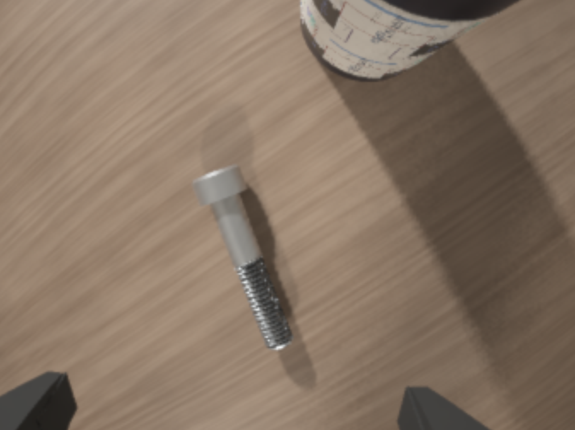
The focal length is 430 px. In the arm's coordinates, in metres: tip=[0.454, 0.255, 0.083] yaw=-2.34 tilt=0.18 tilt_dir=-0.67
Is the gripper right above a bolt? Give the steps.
Bolt: at (244, 251)
Spot straight below the gripper: (256, 281)
Offset right in the image ≈ -0.005 m
Offset up in the image ≈ 0.016 m
Image right, in the arm's axes = (cos(yaw), sin(yaw)) = (cos(-2.34), sin(-2.34)) = (-0.696, -0.718)
Image up, in the arm's axes = (-sin(yaw), cos(yaw)) = (0.718, -0.696)
Move = offset right · image right + offset up · image up = -0.005 · (-0.696, -0.718) + 0.016 · (0.718, -0.696) = (0.015, -0.008) m
New position = tip + move = (0.454, 0.255) + (0.015, -0.008) = (0.469, 0.247) m
Distance to move = √(0.015² + (-0.008)²) = 0.017 m
Lined up (within 0.02 m)? 0.017 < 0.02, so yes
